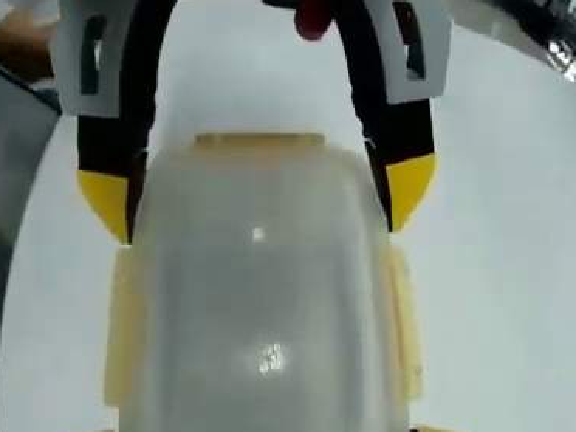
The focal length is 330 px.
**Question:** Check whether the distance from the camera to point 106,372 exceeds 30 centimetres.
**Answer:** no

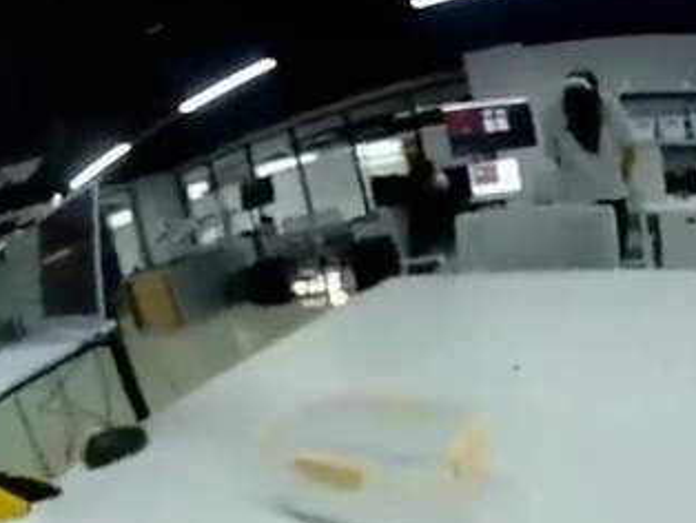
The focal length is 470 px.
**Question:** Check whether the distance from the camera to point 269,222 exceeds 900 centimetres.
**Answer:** no

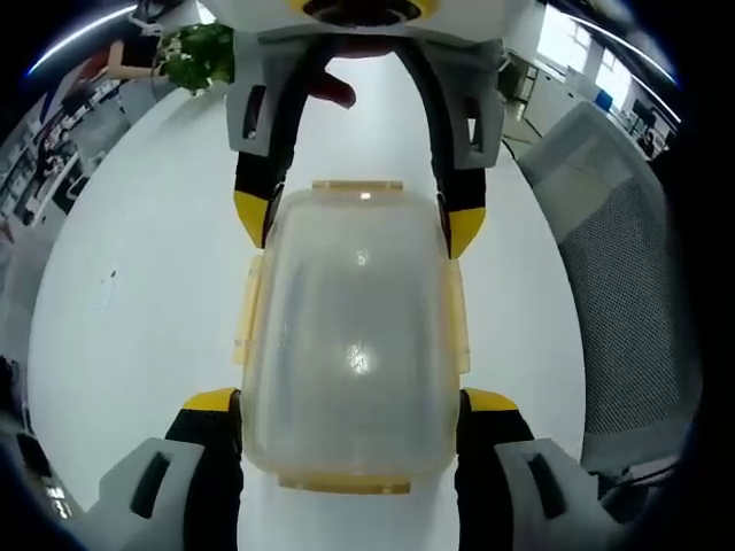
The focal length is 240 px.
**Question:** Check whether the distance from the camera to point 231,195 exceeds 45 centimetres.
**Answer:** no

